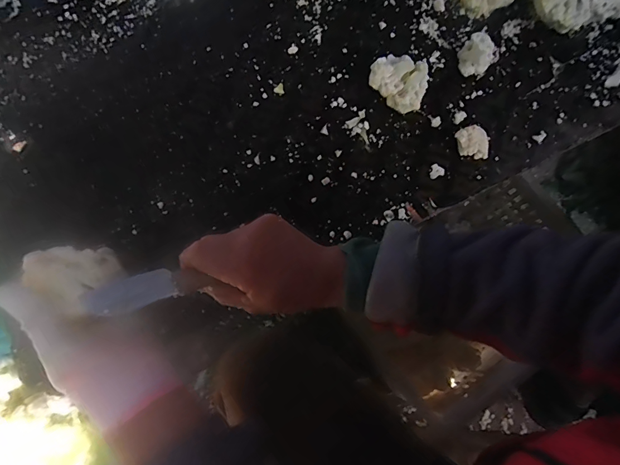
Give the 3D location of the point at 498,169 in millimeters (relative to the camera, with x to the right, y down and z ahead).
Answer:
(260, -87, 534)

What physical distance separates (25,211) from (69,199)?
0.188 feet

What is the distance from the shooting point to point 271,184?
0.512m

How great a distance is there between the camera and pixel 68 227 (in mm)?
495

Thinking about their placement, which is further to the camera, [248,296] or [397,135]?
[397,135]

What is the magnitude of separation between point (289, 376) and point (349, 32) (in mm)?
478

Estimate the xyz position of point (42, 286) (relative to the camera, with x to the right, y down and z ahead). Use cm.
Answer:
(-20.7, 4.2, 30.0)

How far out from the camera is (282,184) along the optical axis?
1.682 feet

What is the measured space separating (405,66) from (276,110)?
183 mm

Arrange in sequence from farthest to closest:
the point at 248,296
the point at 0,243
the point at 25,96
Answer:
the point at 25,96, the point at 0,243, the point at 248,296

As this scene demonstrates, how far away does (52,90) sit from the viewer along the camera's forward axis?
0.548m

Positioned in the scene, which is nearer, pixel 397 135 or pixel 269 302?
pixel 269 302

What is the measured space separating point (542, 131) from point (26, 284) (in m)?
0.629

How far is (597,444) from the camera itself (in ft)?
0.659

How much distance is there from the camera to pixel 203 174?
20.24 inches

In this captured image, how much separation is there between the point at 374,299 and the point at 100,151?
1.401ft

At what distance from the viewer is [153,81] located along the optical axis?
541 mm

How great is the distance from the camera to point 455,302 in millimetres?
303

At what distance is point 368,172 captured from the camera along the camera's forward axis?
1.705 ft

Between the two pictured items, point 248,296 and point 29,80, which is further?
point 29,80

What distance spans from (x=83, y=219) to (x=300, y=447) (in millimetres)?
382

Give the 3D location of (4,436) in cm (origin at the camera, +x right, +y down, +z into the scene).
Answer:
(-44.7, 29.8, 56.7)

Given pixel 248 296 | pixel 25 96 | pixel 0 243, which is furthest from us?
pixel 25 96
